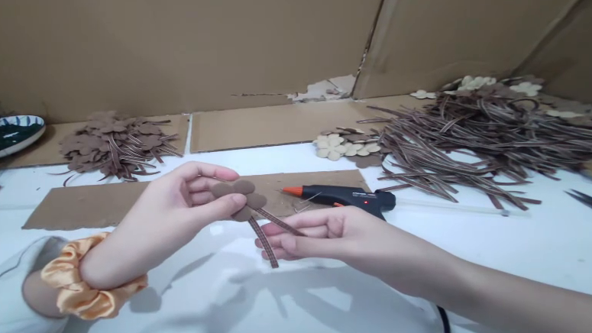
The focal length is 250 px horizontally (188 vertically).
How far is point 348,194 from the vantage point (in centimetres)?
29.8

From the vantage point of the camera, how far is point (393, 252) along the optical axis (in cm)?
16.7

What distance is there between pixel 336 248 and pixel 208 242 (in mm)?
145

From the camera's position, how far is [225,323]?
195mm

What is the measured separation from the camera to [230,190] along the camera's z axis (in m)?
0.195

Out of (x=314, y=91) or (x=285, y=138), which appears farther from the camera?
(x=314, y=91)

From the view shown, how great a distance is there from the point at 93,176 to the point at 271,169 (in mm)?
266

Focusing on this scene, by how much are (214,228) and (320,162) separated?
0.648ft

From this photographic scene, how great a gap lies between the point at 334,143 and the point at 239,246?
243 millimetres

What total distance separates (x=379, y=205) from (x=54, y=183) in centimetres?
43.6

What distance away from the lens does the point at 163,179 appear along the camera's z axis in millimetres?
165

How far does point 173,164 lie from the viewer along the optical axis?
351 mm

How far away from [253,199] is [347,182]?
7.20 inches

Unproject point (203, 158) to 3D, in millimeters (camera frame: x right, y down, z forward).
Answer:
(-145, -16, 369)

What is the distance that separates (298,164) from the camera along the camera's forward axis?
14.75 inches

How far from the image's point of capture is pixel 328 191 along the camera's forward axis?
29.8 centimetres

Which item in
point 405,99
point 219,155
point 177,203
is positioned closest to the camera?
point 177,203

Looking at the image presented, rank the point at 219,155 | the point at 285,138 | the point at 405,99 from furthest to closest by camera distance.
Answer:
the point at 405,99, the point at 285,138, the point at 219,155

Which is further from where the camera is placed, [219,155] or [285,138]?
[285,138]

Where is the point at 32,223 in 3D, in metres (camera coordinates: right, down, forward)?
(-0.318, 0.093, 0.240)

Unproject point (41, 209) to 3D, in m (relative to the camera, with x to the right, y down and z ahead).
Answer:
(-0.323, 0.075, 0.256)

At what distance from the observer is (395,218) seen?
308mm
